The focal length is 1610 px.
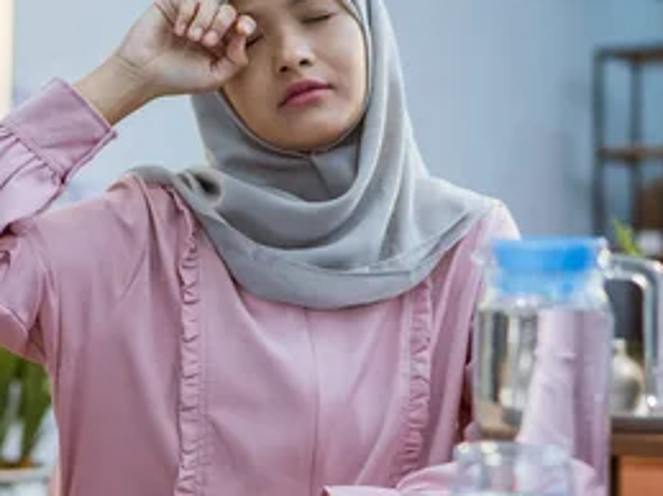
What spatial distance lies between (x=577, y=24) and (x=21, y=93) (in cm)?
350

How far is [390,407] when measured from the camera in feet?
5.50

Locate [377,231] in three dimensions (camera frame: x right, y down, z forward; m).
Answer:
(0.05, -0.02, 1.71)

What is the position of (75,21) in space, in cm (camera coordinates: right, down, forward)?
(-62, -55, 390)

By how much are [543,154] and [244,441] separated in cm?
488

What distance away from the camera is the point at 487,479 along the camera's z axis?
33.5 inches

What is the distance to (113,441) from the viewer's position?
167 cm

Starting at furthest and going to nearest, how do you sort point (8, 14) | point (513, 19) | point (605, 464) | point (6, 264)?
1. point (513, 19)
2. point (8, 14)
3. point (6, 264)
4. point (605, 464)

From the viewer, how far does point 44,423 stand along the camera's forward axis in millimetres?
3673

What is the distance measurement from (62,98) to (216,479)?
16.5 inches

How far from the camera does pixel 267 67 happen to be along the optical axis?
1.72 meters

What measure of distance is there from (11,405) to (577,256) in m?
2.74

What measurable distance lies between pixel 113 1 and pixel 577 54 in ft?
10.2

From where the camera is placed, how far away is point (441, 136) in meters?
5.58

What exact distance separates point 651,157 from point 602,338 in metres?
5.94

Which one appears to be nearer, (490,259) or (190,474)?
(490,259)

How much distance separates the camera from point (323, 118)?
1.72 metres

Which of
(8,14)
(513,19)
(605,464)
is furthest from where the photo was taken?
(513,19)

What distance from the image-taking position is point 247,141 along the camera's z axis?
1800mm

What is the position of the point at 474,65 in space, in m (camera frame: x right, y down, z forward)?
(0.51, -0.65, 5.85)

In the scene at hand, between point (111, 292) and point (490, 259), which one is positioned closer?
point (490, 259)

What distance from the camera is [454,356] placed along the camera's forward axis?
1.71 m
